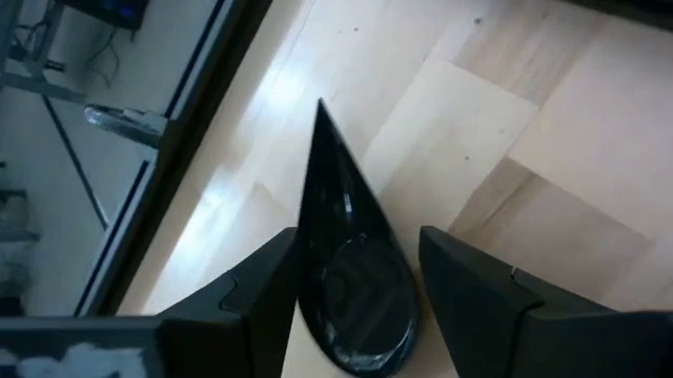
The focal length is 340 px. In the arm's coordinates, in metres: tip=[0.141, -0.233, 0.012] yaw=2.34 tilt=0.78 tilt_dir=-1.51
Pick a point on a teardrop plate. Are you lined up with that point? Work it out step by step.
Teardrop plate: at (353, 284)
Spot straight below the gripper: (388, 241)
Offset right in the image ≈ -0.014 m
Offset up in the image ≈ -0.016 m
Image right, in the arm's axes = (cos(yaw), sin(yaw)) = (cos(2.34), sin(2.34)) = (-0.696, 0.718)
Image up, in the arm's axes = (-sin(yaw), cos(yaw)) = (-0.718, -0.696)
Move = offset right × image right + offset up × image up = -0.014 × (-0.696, 0.718) + (-0.016) × (-0.718, -0.696) = (0.021, 0.001) m
Target = tip + move = (0.141, -0.233) + (0.021, 0.001) = (0.162, -0.232) m
Length of the move = √(0.021² + 0.001²) = 0.021 m
Lined up (within 0.02 m)? 0.021 ≥ 0.02, so no
